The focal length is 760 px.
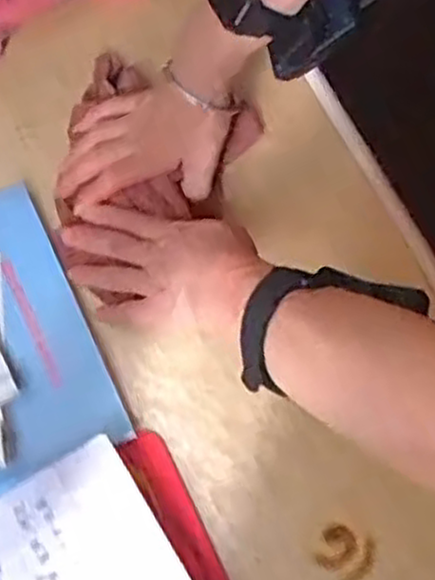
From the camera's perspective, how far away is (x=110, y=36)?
0.612 metres

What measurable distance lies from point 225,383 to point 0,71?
0.309 meters

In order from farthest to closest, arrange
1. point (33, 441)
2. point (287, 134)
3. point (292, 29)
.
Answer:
point (287, 134) > point (33, 441) > point (292, 29)

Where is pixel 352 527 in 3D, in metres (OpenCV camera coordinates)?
(0.088, 0.156, 0.518)

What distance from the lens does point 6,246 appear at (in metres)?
0.555

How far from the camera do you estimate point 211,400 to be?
0.531 metres

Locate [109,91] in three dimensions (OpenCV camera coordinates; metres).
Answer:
(-0.084, -0.154, 0.576)

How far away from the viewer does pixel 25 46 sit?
59.6 centimetres

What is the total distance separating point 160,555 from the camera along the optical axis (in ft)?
1.581

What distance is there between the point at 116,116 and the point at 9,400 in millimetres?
221

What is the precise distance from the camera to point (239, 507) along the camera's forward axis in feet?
1.681

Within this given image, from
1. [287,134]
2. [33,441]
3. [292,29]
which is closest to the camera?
[292,29]

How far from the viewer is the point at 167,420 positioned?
53.2cm

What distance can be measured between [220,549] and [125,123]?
0.305 metres

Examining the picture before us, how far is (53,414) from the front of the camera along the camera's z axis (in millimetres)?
515

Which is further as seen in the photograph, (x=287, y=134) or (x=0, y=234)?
(x=287, y=134)

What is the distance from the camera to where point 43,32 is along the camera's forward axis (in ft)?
1.963

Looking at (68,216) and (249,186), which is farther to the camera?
(249,186)

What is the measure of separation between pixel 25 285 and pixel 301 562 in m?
0.270

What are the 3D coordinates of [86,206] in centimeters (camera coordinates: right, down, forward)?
(-9.5, -6.1, 54.2)

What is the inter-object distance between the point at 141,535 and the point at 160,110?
0.292m

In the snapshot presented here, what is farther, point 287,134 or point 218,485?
point 287,134

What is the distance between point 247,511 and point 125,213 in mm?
217
